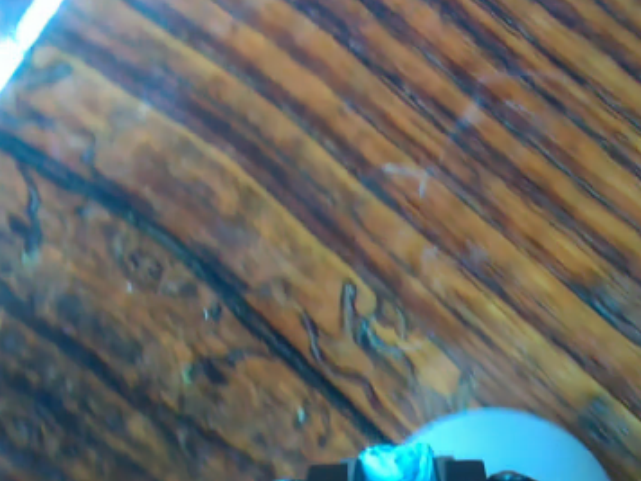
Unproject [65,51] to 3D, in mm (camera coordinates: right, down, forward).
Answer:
(-125, -94, 424)

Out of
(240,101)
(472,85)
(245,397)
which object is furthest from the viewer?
(245,397)

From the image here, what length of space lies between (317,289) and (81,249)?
12.6 centimetres

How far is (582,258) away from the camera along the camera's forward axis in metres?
0.387

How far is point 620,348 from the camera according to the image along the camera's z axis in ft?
1.283

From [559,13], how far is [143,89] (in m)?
0.206

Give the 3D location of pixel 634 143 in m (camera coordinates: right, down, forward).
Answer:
(0.148, -0.046, 0.372)

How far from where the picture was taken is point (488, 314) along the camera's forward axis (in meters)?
0.402

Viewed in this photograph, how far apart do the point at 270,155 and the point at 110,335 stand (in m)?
0.132

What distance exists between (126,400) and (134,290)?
62 millimetres

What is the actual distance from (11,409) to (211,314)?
12.9 centimetres

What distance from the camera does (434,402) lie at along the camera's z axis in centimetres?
41.6

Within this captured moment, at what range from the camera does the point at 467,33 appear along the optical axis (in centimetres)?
38.0

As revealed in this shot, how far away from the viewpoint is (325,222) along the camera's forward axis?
1.349 feet

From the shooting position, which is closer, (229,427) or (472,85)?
(472,85)

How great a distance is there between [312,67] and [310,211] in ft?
0.232

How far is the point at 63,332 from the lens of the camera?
1.485ft

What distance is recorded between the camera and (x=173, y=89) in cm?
41.6

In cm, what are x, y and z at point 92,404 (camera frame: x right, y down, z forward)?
(-12.2, 8.9, 45.7)

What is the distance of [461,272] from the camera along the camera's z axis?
15.79 inches

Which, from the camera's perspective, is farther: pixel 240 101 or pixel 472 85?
pixel 240 101

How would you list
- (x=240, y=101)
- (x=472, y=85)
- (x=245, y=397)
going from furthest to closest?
(x=245, y=397), (x=240, y=101), (x=472, y=85)

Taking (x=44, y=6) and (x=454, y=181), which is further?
(x=44, y=6)
